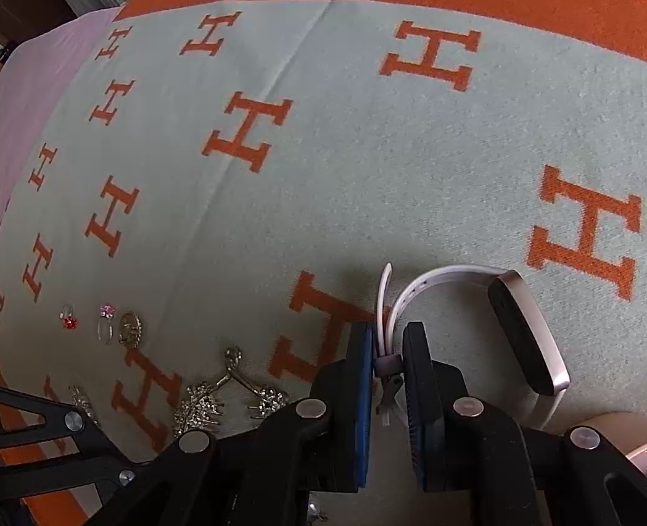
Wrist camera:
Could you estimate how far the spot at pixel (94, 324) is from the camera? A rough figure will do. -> The spot at pixel (94, 324) sits about 20 centimetres away.
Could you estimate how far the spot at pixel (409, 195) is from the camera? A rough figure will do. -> The spot at pixel (409, 195) sits about 15 centimetres away.
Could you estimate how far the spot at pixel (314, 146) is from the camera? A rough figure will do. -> The spot at pixel (314, 146) sits about 17 centimetres away.
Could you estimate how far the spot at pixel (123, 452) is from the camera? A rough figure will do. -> The spot at pixel (123, 452) sits about 17 centimetres away.
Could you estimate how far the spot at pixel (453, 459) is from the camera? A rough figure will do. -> The spot at pixel (453, 459) sits about 7 centimetres away.
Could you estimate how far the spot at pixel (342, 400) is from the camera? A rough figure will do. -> The spot at pixel (342, 400) sits about 9 centimetres away.
